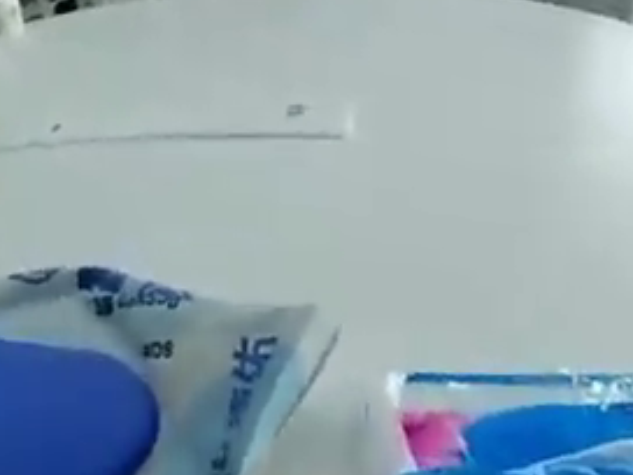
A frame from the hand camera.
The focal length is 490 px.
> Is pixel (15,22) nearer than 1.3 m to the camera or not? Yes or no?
Yes.
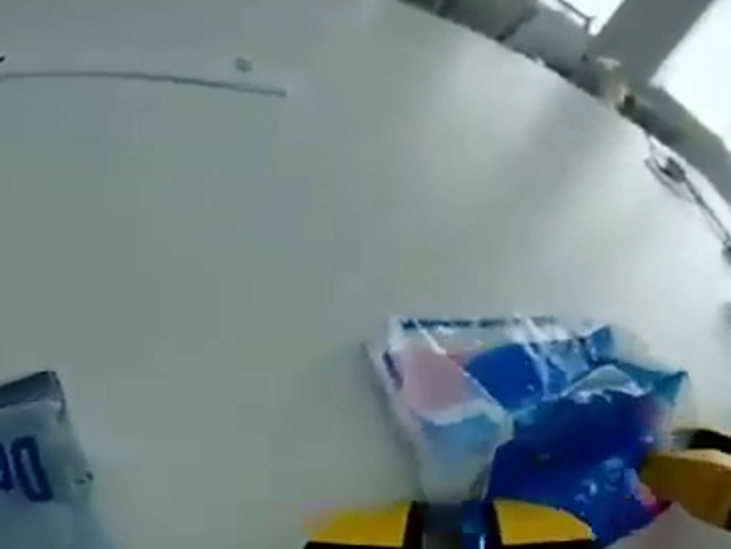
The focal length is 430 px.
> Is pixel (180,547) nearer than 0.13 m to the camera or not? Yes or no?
Yes.
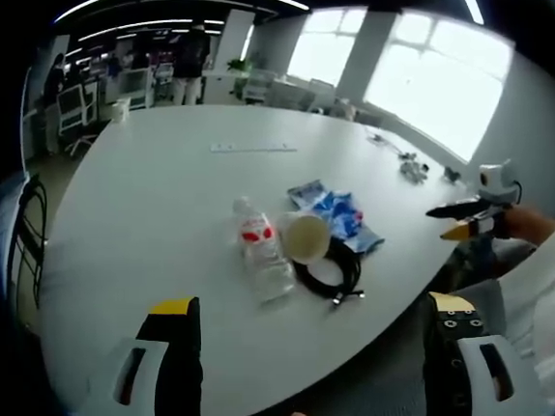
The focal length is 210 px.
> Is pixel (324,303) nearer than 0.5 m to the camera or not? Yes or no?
Yes.
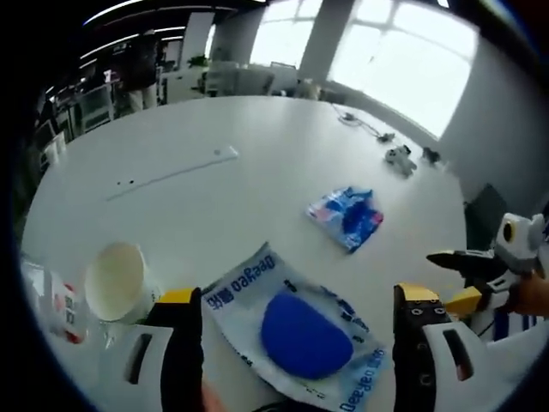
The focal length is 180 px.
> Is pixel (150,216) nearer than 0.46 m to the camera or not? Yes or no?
Yes.
